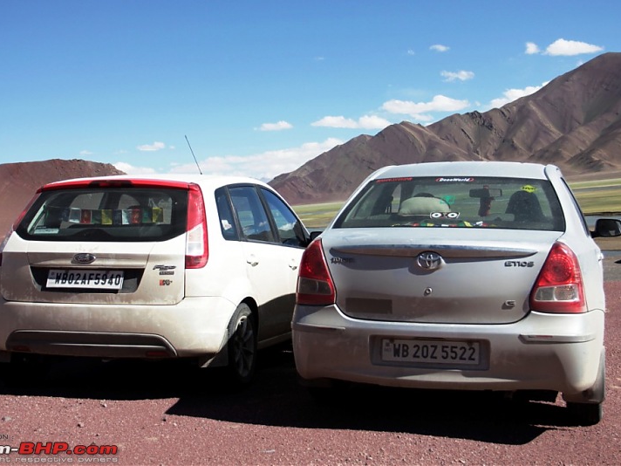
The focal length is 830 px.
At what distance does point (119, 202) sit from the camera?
20.0 ft

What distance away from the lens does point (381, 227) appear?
5.24m

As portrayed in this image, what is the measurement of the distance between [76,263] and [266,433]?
187cm

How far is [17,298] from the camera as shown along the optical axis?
5.89m

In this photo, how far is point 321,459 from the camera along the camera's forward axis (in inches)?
177

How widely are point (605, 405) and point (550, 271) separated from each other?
1702 millimetres

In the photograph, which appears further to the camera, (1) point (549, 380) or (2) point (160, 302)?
(2) point (160, 302)

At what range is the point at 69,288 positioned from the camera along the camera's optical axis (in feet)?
19.0

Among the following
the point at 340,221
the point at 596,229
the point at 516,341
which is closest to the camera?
the point at 516,341

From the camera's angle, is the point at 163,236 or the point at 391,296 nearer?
the point at 391,296

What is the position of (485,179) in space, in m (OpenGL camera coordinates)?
(1.19, 0.37, -5.67)

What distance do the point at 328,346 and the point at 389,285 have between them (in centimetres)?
52

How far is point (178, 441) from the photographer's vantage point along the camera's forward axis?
486 centimetres

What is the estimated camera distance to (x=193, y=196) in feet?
19.8

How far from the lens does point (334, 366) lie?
494 cm

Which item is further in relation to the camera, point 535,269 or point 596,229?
point 596,229

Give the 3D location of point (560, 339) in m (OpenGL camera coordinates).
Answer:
(1.37, -0.58, -4.56)

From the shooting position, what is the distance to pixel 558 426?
5226mm

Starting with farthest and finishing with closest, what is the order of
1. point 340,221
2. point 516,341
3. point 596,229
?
1. point 596,229
2. point 340,221
3. point 516,341

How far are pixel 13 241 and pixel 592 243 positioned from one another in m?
4.06

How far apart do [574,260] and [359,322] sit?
1.26 m

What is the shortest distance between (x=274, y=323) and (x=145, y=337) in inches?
59.3

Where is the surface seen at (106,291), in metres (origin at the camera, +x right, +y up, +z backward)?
(-1.41, -0.41, -5.74)
